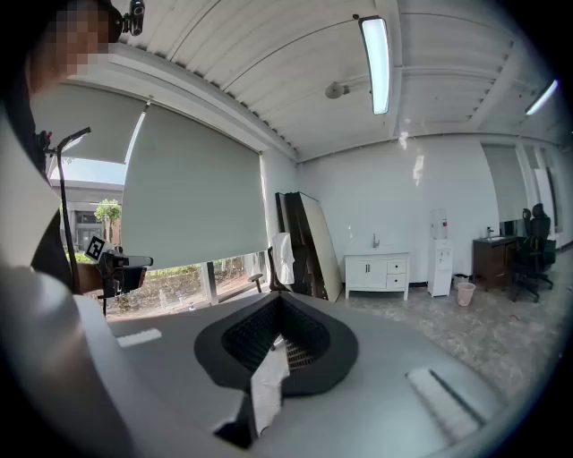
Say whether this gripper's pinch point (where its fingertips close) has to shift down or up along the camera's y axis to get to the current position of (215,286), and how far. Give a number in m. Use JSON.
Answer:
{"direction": "down", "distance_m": 0.662}

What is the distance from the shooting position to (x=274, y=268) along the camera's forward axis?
5.550ft

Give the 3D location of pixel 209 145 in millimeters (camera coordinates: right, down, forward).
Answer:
(-935, -997, 1417)

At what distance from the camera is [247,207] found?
6.238ft

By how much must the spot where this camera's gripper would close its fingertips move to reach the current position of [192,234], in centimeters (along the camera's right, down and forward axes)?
(-91.5, 4.4, 109.6)

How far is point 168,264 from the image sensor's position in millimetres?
970

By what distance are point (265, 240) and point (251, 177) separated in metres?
1.021

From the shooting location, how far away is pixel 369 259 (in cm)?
188.0

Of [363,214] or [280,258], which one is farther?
[363,214]

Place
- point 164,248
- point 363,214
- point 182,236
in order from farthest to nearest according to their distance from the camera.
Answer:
1. point 363,214
2. point 182,236
3. point 164,248

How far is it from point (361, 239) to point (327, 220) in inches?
30.54

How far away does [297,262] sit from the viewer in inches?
64.60

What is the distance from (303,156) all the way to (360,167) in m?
1.259

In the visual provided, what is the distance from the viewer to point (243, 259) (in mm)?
2059

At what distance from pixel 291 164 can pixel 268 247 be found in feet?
6.294

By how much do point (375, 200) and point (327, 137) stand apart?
5.102 ft

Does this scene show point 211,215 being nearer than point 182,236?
No

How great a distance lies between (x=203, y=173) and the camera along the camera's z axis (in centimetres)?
136.2

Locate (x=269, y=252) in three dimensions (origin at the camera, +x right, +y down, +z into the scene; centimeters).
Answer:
(-18.9, 36.7, 177.0)

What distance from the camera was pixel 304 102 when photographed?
60.30 inches

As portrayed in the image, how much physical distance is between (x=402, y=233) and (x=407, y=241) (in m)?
0.177

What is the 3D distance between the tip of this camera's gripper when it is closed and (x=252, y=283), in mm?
2124

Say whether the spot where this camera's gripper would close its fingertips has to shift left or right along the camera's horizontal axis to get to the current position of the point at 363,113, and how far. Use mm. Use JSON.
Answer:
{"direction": "right", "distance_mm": 1288}

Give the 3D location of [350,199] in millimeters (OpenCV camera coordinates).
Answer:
(1312, -501, 2497)

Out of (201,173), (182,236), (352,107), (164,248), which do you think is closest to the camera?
(164,248)

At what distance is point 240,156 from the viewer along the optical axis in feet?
6.112

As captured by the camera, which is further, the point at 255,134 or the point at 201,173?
the point at 255,134
